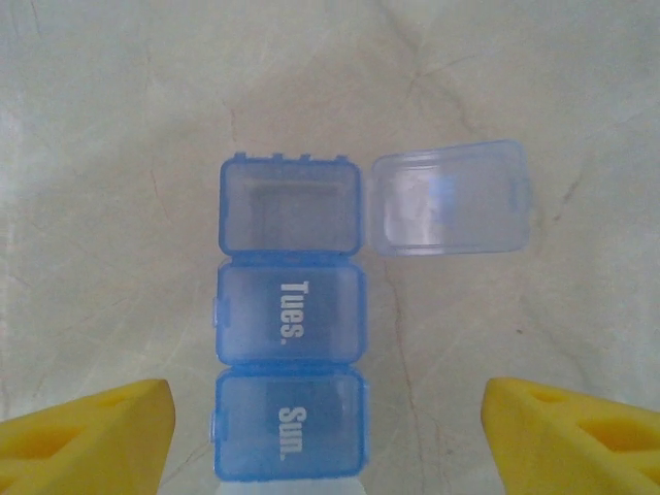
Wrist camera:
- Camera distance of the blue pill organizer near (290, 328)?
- 0.106 m.
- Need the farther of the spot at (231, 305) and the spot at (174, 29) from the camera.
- The spot at (174, 29).
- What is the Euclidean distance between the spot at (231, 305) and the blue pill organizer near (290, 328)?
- 0.017 m.
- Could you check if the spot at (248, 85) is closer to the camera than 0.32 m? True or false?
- True.
